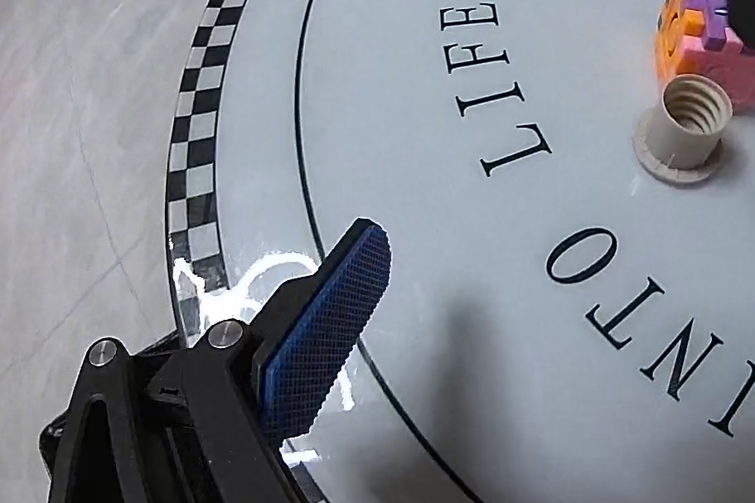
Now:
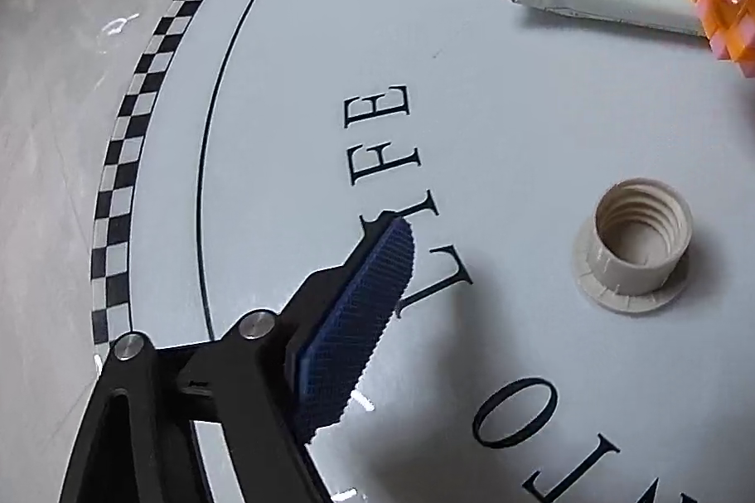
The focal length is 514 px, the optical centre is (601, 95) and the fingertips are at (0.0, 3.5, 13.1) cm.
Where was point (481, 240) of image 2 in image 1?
[559, 121]
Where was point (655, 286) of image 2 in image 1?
[698, 162]
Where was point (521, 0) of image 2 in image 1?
out of view
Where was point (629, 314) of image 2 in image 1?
[676, 184]
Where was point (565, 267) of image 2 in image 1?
[627, 143]
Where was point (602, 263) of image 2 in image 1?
[657, 142]
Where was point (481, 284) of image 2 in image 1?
[558, 154]
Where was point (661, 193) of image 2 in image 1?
[706, 87]
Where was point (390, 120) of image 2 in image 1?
[482, 28]
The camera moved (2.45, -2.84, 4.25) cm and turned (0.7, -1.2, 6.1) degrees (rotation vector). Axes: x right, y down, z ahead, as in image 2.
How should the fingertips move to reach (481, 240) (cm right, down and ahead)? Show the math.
Match in image 1: (559, 121)
Lens distortion: small
Without the rotation = (559, 121) rotated by (-0.7, 1.2, -6.1) degrees = (573, 131)
Disparity in y = 131 - 240 = -109 px
Pixels from centre = 131 - 95 = 36 px
Depth = (focal length · move down - pixels from centre · move ahead) / disparity = (514 · (-2.84) - 36 · 4.25) / (-109) = (-1459.76 - 153) / (-109) = -1612.76 / (-109) = 14.8 cm
Right of the camera ≈ -3.6 cm
Down from the camera ≈ 4.4 cm
Offset = (right, down, depth) - fingertips = (-3.6, 4.4, 14.8) - (0.0, 3.5, 13.1) = (-3.6, 0.9, 1.7) cm
If I closed now, would that point be between the fingertips? maybe
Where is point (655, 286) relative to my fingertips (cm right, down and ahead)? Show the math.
Match in image 1: (698, 162)
Lens distortion: small
Without the rotation = (698, 162) rotated by (-0.7, 1.2, -6.1) degrees = (716, 157)
Disparity in y = 157 - 286 = -129 px
Pixels from centre = 157 - 95 = 62 px
Depth = (focal length · move down - pixels from centre · move ahead) / disparity = (514 · (-2.84) - 62 · 4.25) / (-129) = (-1459.76 - 263.5) / (-129) = -1723.26 / (-129) = 13.4 cm
Right of the camera ≈ 1.5 cm
Down from the camera ≈ 5.2 cm
Offset = (right, down, depth) - fingertips = (1.5, 5.2, 13.4) - (0.0, 3.5, 13.1) = (1.5, 1.7, 0.3) cm
If I closed now, would that point be between the fingertips? maybe
